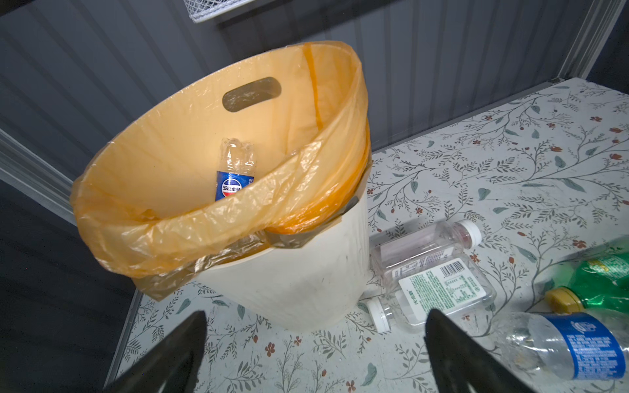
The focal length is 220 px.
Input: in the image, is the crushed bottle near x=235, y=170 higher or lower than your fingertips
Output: In the image, the crushed bottle near x=235, y=170 appears higher than the fingertips.
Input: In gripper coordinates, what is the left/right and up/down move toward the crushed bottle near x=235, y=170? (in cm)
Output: The alignment correction needed for the crushed bottle near x=235, y=170 in the gripper's own frame is 11.2 cm left and 2.3 cm down.
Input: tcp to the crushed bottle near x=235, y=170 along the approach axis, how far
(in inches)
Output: I'd say 9.2 in.
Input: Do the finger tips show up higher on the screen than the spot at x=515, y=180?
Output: No.
